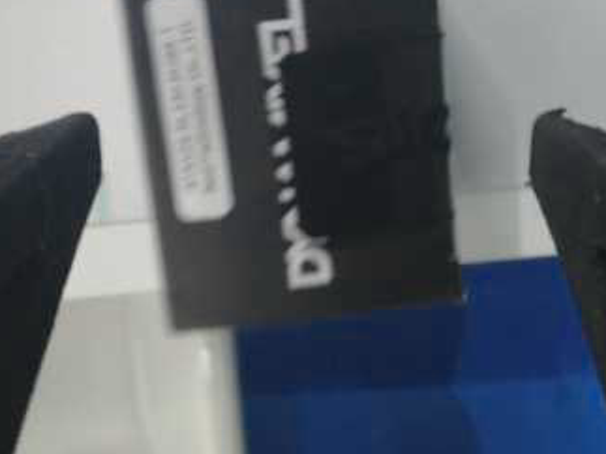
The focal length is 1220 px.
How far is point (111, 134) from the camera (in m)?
0.24
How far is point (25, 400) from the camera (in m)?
0.14
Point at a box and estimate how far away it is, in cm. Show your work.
Position in the image: (284, 38)
Opposite edges: (145, 134), (446, 108)
Size in pixels = √((446 − 145)² + (134 − 108)²) = 302 px
True size ≈ 4.7 cm
Depth = focal length × true size ÷ size in pixels = 1220 × 4.7 ÷ 302 = 19.0 cm
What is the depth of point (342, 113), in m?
0.19
